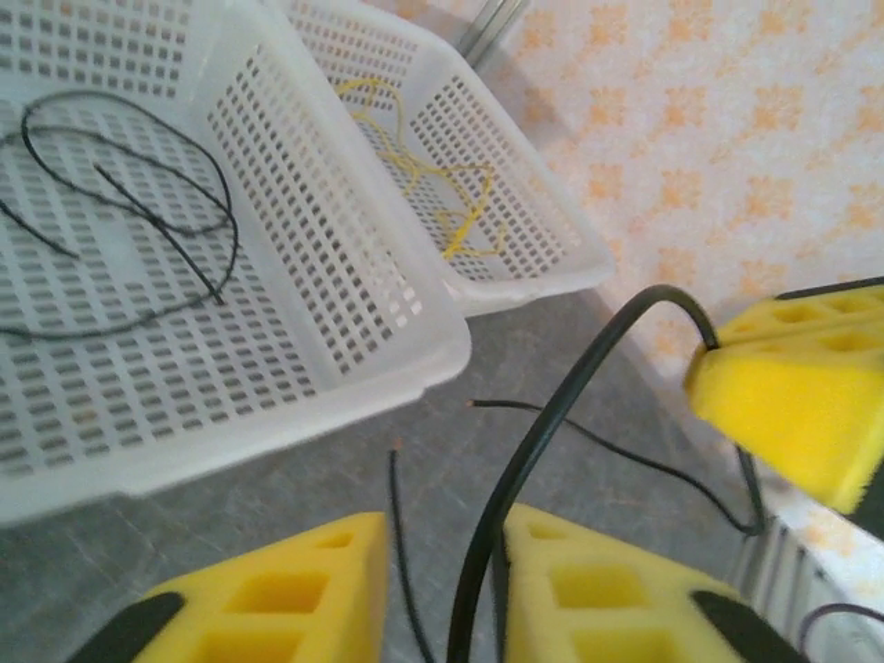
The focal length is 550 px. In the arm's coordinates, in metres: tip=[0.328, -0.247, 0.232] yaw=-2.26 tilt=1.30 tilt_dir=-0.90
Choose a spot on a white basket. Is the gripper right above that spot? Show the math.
White basket: pixel (336, 328)
Spot straight below the gripper: (442, 533)
Gap right in the picture ≈ 0.039 m (measured in the arm's xy plane; from this camera angle, the point appears left of the landing spot)
Gap up in the picture ≈ 0.220 m
Picture right, in the arm's axes = (cos(yaw), sin(yaw)) = (cos(-2.26), sin(-2.26)) = (-0.636, -0.772)
Picture up, in the arm's axes = (-sin(yaw), cos(yaw)) = (0.772, -0.636)
Move = gap right × picture right + gap up × picture up = 0.039 × (-0.636, -0.772) + 0.220 × (0.772, -0.636) = (0.145, -0.170) m
New position = tip + move = (0.328, -0.247) + (0.145, -0.170) = (0.473, -0.417) m
Length of the move = √(0.145² + (-0.170)²) = 0.223 m
Lined up (within 0.02 m)? 0.223 ≥ 0.02, so no
